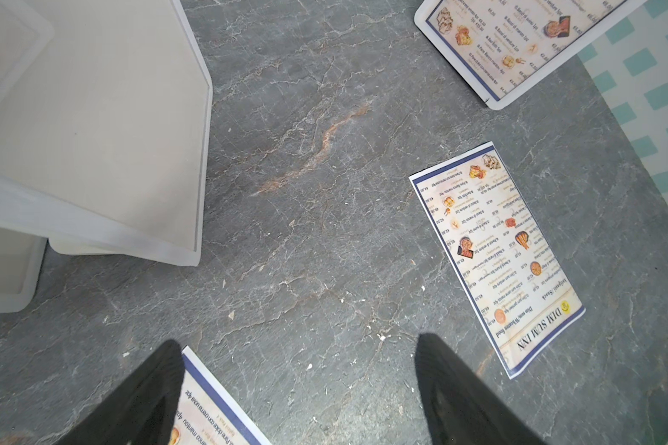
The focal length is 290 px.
### How far is it, along the gripper's heading, from the fingertips to the sheet near column 519, row 289?
A) 17.4 centimeters B) 34.5 centimeters C) 8.7 centimeters
A

### Is the sheet near column 519, row 289 left or right of the gripper, and by how much?
A) right 24.4 centimeters B) left 24.4 centimeters
A

